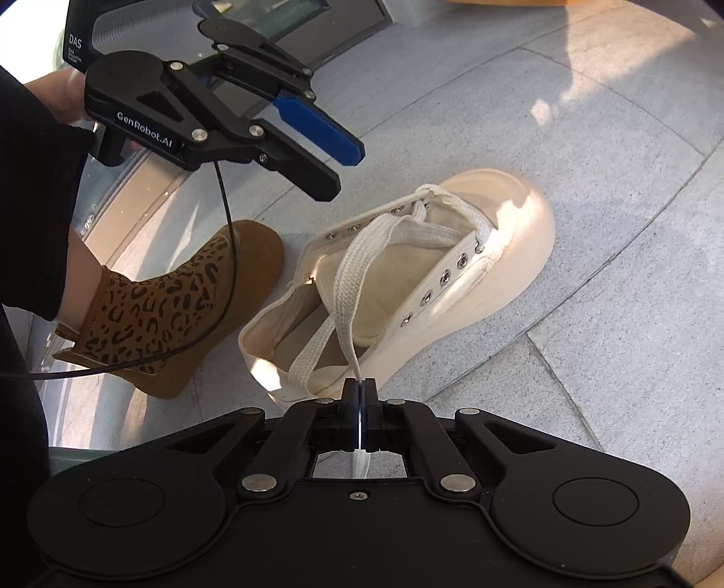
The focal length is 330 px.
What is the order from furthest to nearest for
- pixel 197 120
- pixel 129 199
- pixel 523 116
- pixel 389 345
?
pixel 129 199 → pixel 523 116 → pixel 389 345 → pixel 197 120

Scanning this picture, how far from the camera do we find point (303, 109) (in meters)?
0.158

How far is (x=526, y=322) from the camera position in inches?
8.83

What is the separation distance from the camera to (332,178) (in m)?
0.154

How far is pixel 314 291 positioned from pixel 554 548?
0.209 metres

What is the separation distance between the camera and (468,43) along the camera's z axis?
1.251 feet

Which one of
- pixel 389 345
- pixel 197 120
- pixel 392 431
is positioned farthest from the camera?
pixel 389 345

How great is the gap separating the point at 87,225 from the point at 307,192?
69.7 cm

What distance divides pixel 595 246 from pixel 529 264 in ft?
0.262

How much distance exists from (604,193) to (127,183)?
0.757m

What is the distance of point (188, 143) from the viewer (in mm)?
115

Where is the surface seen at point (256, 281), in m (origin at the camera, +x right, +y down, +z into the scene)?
(-0.104, -0.022, 0.329)

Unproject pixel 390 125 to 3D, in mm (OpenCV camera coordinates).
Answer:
(37, -216, 371)

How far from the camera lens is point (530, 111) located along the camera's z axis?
28.9cm

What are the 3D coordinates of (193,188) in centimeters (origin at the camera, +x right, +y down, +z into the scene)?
(-30.9, -21.4, 55.2)

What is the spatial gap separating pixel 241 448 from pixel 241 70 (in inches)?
7.43

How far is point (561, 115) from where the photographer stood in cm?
26.9

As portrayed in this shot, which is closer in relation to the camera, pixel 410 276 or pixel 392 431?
pixel 392 431

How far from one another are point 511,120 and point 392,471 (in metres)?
0.353

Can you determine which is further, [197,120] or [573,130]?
[573,130]

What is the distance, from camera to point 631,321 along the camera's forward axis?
0.185 meters

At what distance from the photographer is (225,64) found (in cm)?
14.6
